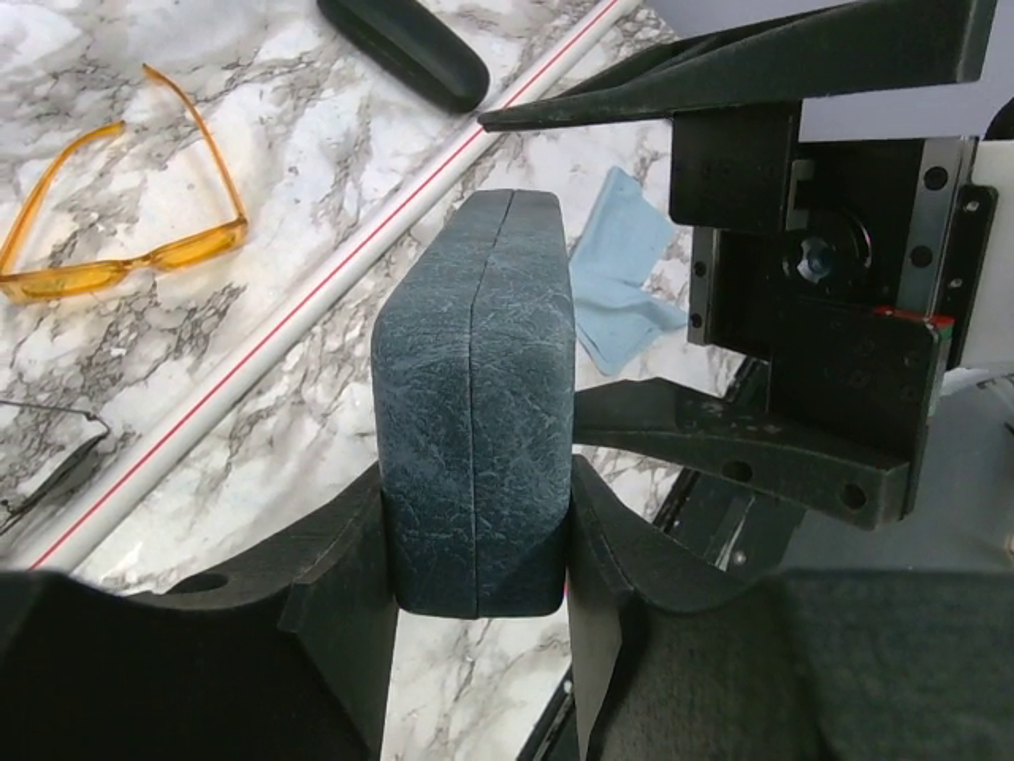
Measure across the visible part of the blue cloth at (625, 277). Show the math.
Real size ≈ 18.8 cm
Edge pixels: (612, 168), (635, 354)
Size in the image = √((635 - 612)² + (354 - 168)²) = 187 px
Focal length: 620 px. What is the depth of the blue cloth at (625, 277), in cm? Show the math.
Distance = focal length × real size / size in the image = 620 × 18.8 / 187 = 62.3 cm
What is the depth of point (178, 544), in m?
0.395
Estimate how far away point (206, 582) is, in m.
0.074
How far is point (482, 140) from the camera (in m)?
0.530
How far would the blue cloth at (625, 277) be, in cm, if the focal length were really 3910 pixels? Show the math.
Distance = focal length × real size / size in the image = 3910 × 18.8 / 187 = 393.1 cm
